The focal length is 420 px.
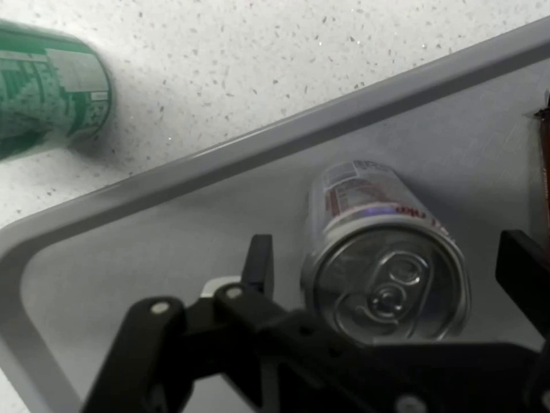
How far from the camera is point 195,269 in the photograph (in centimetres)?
25.1

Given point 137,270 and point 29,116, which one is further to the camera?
point 137,270

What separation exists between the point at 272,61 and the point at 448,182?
0.381 ft

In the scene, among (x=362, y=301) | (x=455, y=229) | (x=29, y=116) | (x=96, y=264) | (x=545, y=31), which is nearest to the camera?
(x=362, y=301)

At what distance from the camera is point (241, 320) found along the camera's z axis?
0.103 meters

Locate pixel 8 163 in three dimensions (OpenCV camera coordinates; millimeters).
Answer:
(-146, -24, 241)

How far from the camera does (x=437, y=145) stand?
22.1 centimetres

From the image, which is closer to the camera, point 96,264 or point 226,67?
point 226,67

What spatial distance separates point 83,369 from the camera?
0.275 meters

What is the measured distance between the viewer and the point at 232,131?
228mm

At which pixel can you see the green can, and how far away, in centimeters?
[30, 94], 15.7 centimeters

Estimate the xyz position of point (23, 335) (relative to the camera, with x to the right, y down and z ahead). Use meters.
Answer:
(-0.149, 0.077, 0.263)

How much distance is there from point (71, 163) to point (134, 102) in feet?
0.165

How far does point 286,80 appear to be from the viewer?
0.716 feet

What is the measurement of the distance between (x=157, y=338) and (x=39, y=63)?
0.125 metres

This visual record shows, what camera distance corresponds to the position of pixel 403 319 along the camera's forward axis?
0.138 meters

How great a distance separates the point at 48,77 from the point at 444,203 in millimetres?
199

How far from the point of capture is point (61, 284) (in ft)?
0.849
